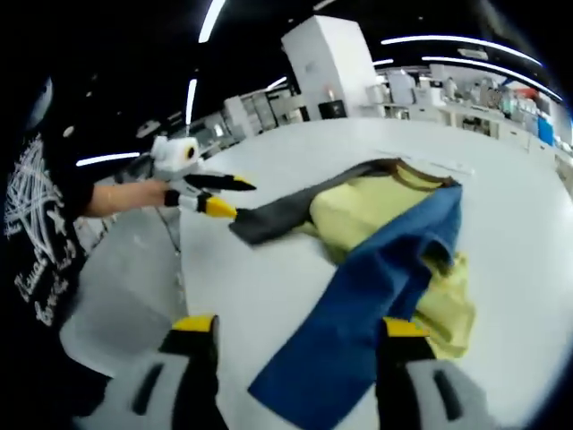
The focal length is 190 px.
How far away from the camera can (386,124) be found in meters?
0.775

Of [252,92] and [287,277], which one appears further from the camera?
[252,92]

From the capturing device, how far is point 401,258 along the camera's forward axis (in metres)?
0.148

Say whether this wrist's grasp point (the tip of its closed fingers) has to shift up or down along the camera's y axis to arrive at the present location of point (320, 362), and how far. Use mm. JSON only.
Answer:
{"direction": "down", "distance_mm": 52}

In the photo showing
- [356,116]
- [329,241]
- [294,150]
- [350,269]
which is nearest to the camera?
[350,269]

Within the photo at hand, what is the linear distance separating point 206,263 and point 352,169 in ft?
1.169

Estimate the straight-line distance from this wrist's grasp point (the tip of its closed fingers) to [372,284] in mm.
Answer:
60

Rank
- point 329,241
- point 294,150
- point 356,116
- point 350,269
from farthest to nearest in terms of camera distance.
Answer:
point 356,116 → point 294,150 → point 329,241 → point 350,269

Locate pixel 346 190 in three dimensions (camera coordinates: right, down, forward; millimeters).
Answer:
(95, -72, 327)

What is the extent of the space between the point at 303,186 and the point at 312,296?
283 millimetres

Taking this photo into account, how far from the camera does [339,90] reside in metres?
1.938

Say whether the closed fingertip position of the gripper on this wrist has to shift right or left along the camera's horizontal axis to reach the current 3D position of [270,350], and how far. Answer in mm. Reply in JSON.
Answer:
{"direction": "left", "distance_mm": 35}

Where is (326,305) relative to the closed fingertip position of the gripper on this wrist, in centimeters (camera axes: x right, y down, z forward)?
(1.8, 1.4, 3.3)

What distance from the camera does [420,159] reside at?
38.5 centimetres

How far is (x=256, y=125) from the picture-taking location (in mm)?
5196

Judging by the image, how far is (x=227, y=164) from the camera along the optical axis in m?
0.934

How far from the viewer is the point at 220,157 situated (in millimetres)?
1276

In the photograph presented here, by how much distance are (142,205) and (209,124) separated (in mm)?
5955

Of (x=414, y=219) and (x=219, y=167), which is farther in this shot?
(x=219, y=167)

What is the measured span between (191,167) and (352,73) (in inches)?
106.62

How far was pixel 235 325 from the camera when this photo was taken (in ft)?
0.630

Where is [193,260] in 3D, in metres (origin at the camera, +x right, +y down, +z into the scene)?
(-0.195, 0.059, 0.322)

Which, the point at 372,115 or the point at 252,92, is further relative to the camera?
the point at 252,92

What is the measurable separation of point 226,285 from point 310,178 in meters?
0.316

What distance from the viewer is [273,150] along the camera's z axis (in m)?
0.830

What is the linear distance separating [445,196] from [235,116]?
6097 millimetres

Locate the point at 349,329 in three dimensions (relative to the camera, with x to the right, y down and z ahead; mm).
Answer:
(45, 82, 134)
